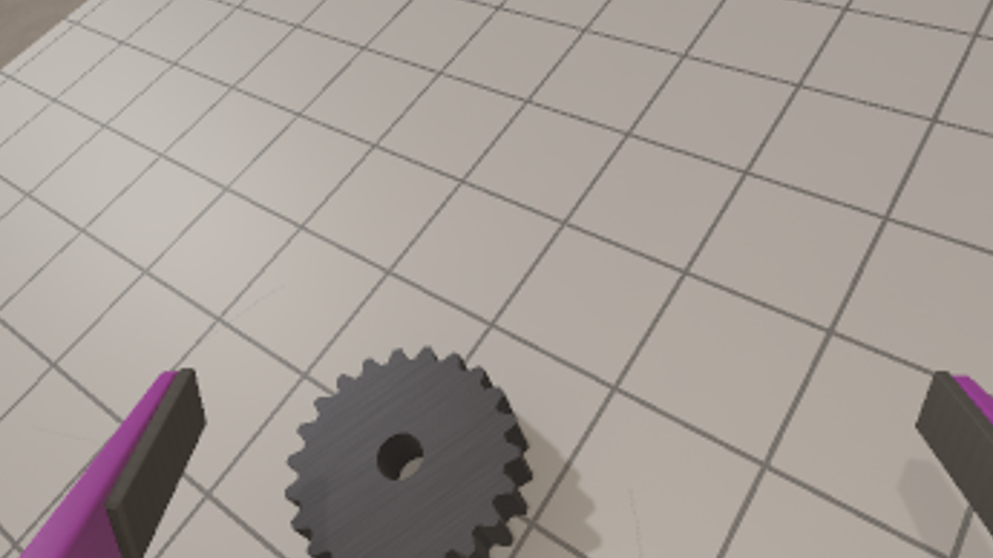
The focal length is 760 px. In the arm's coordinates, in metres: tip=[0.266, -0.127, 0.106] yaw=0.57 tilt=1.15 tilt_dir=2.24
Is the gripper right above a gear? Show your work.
Gear: pixel (427, 504)
Going straight down, the gripper lands at: (596, 495)
Gap right in the image ≈ -0.027 m
Gap up in the image ≈ -0.003 m
Image right, in the arm's axes = (cos(yaw), sin(yaw)) = (cos(0.57), sin(0.57)) = (0.842, 0.540)
Image up, in the arm's axes = (-sin(yaw), cos(yaw)) = (-0.540, 0.842)
Move = gap right × image right + gap up × image up = -0.027 × (0.842, 0.540) + (-0.003) × (-0.540, 0.842) = (-0.021, -0.017) m
New position = tip + move = (0.266, -0.127) + (-0.021, -0.017) = (0.245, -0.144) m
Distance to move = √((-0.021)² + (-0.017)²) = 0.027 m
Lined up (within 0.02 m)? 0.027 ≥ 0.02, so no
